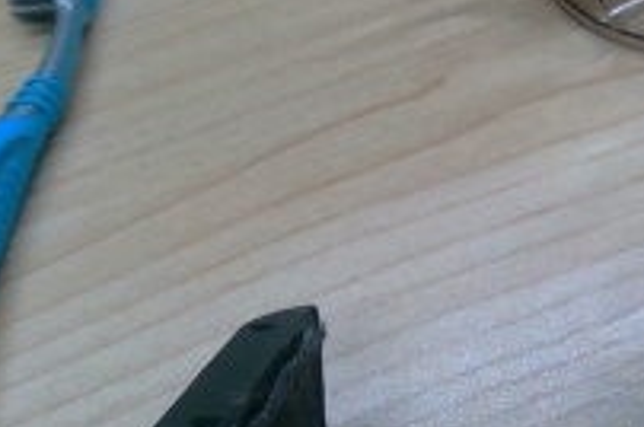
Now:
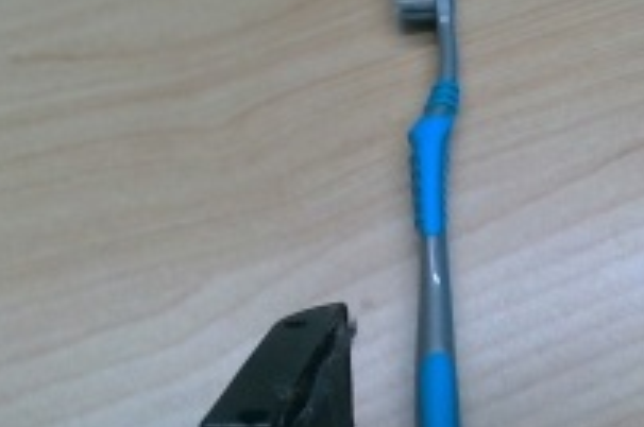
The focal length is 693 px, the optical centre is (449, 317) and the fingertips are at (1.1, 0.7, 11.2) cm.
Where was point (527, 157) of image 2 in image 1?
[157, 163]
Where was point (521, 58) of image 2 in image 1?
[174, 50]
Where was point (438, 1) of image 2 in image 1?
out of view
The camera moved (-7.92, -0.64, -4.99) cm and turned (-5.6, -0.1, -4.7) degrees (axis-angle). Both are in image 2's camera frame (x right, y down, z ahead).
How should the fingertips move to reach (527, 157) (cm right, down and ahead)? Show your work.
Match in image 1: (157, 163)
Lens distortion: small
Corrected for the turn = (157, 163) rotated by (5.6, 0.1, 4.7) degrees = (167, 66)
Disparity in x = 167 - 527 = -360 px
Pixels from centre = 167 - 449 = -282 px
Depth = (focal length * move right - pixels from centre * move ahead) / disparity = (693 * (-7.92) - (-282) * (-4.99)) / (-360) = (-5488.56 - 1407.18) / (-360) = -6895.74 / (-360) = 19.2 cm
Right of the camera = (x - centre x) * depth / focal length = (527 - 449) * 19.2 / 693 = 2.2 cm
Down from the camera = (y - centre y) * depth / focal length = (157 - 317) * 19.2 / 693 = -4.4 cm
From the fingertips = (right, down, depth) - fingertips = (2.2, -4.4, 19.2) - (1.1, 0.7, 11.2) = (1.1, -5.1, 8.0) cm
If I closed now, would that point be between the fingertips? no
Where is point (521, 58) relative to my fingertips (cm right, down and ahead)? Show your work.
Match in image 1: (174, 50)
Lens distortion: small
Corrected for the turn = (174, 50) rotated by (5.6, 0.1, 4.7) degrees = (190, -54)
Disparity in x = 190 - 521 = -331 px
Pixels from centre = 190 - 449 = -259 px
Depth = (focal length * move right - pixels from centre * move ahead) / disparity = (693 * (-7.92) - (-259) * (-4.99)) / (-331) = (-5488.56 - 1292.41) / (-331) = -6780.97 / (-331) = 20.5 cm
Right of the camera = (x - centre x) * depth / focal length = (521 - 449) * 20.5 / 693 = 2.1 cm
Down from the camera = (y - centre y) * depth / focal length = (58 - 317) * 20.5 / 693 = -7.7 cm
From the fingertips = (right, down, depth) - fingertips = (2.1, -7.7, 20.5) - (1.1, 0.7, 11.2) = (1.0, -8.4, 9.3) cm
If I closed now, would that point be between the fingertips? no
